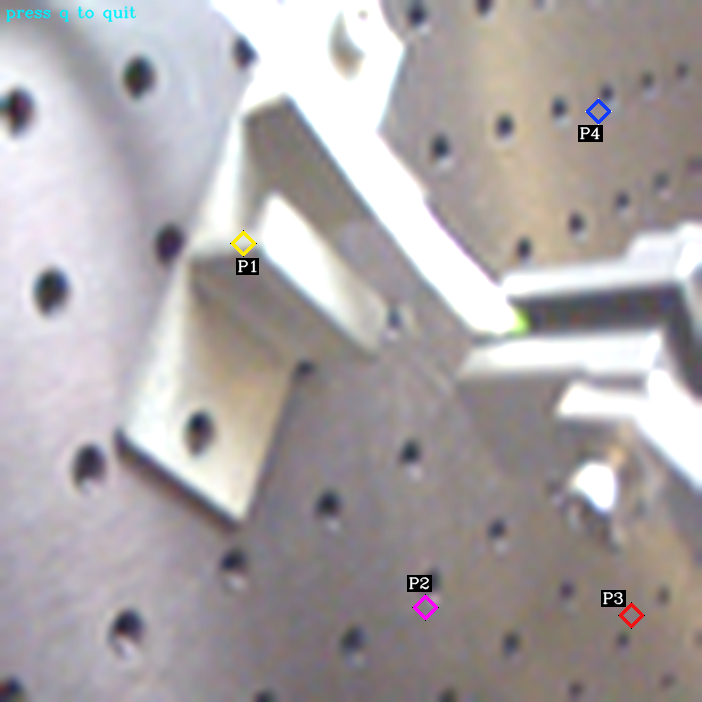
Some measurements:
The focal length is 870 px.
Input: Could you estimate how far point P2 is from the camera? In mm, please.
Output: Around 203 mm
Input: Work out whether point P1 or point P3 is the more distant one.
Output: Point P3
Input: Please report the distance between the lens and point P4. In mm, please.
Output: Around 246 mm
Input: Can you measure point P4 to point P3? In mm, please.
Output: Around 117 mm
